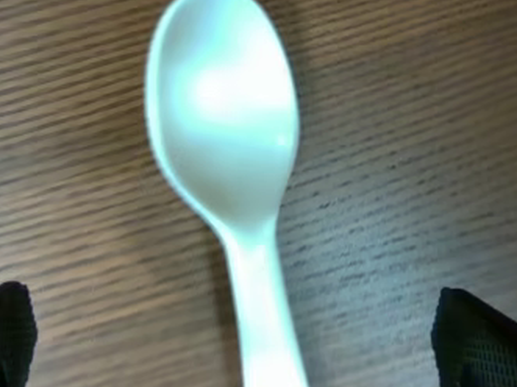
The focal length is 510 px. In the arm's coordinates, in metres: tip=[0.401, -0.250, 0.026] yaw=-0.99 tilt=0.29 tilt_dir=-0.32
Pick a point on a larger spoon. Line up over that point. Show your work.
Larger spoon: at (217, 85)
Spot straight below the gripper: (201, 231)
Error right in the image ≈ 0.001 m
Error up in the image ≈ 0.039 m
Image right, in the arm's axes = (cos(yaw), sin(yaw)) = (cos(-0.99), sin(-0.99)) = (0.549, -0.836)
Image up, in the arm's axes = (-sin(yaw), cos(yaw)) = (0.836, 0.549)
Move = error right × image right + error up × image up = 0.001 × (0.549, -0.836) + 0.039 × (0.836, 0.549) = (0.033, 0.021) m
New position = tip + move = (0.401, -0.250) + (0.033, 0.021) = (0.434, -0.229) m
Distance to move = √(0.033² + 0.021²) = 0.039 m
Lined up to begin with (within 0.02 m)? 0.039 ≥ 0.02, so no
